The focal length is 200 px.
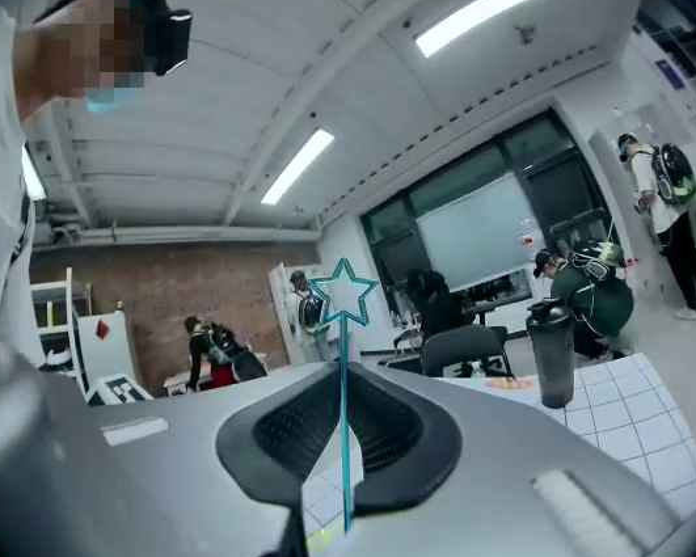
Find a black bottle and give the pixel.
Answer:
(552, 349)

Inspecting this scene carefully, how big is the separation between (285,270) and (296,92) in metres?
2.458

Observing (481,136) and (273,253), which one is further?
(273,253)

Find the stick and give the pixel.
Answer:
(344, 421)

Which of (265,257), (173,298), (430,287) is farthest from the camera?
(265,257)

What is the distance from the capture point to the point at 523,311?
2.074 metres

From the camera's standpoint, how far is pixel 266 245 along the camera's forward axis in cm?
351.7

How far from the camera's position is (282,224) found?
3.855m

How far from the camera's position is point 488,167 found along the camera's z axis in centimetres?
230.8

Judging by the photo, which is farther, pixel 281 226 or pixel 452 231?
pixel 281 226

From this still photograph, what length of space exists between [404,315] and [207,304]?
125.93 inches

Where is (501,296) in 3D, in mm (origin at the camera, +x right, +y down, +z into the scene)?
(2246, 298, 2486)

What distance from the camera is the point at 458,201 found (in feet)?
8.814

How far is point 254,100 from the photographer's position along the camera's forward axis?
1.274 m

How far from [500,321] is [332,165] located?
10.492 feet

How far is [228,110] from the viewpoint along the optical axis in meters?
1.266

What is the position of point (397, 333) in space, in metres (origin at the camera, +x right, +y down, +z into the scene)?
(0.876, 0.977, 3.389)

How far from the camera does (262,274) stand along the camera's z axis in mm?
3322

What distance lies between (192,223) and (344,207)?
8.927 ft
